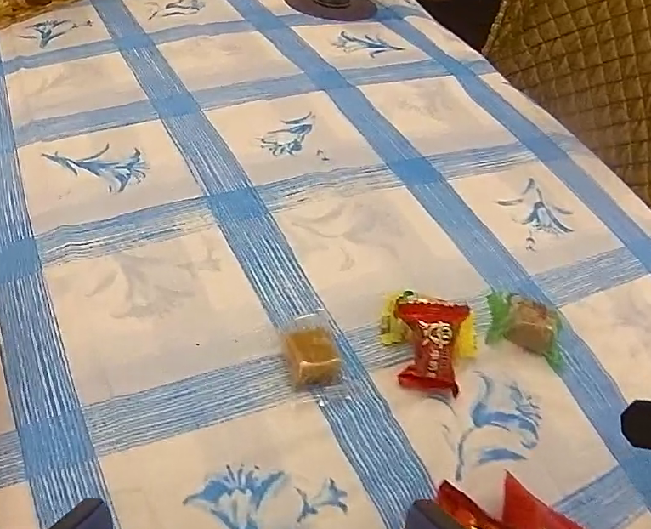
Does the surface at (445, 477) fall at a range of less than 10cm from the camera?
no
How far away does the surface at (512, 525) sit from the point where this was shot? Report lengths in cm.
21.4cm
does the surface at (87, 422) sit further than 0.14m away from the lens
yes
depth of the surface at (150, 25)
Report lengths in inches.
19.4in
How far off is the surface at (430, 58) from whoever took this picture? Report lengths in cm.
50.5cm
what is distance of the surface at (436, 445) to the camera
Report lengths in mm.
251mm
